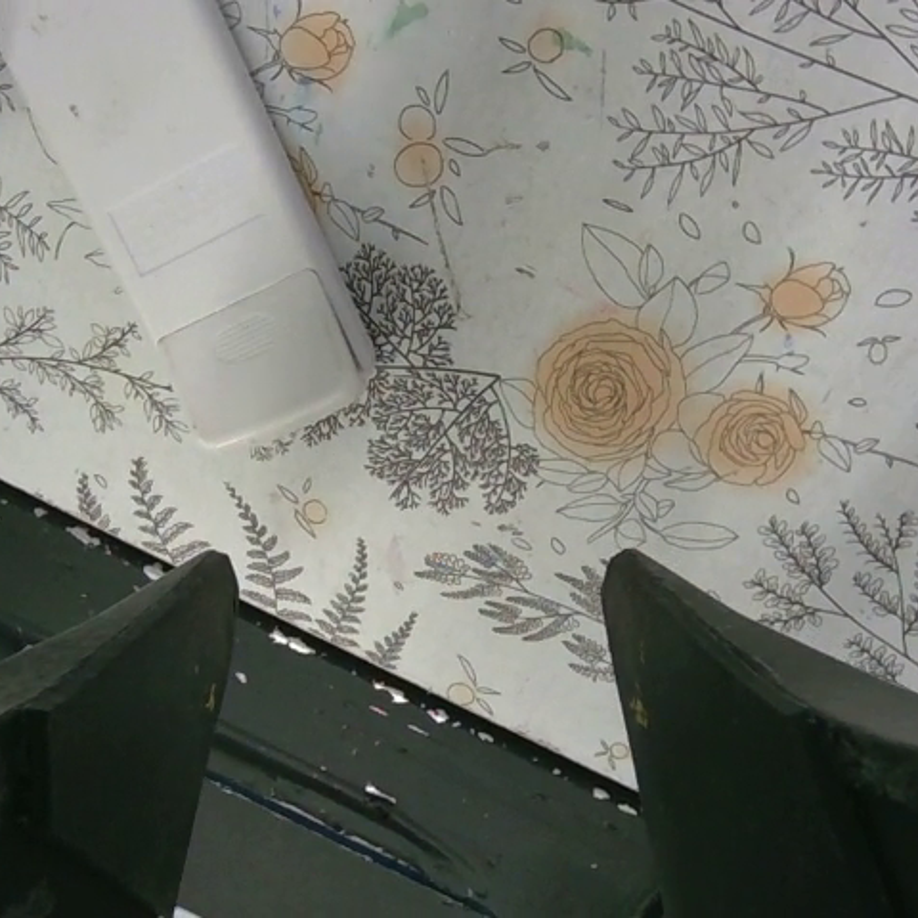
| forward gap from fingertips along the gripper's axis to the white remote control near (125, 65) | 12.1 cm. |
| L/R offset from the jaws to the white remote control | Left 7.2 cm. |
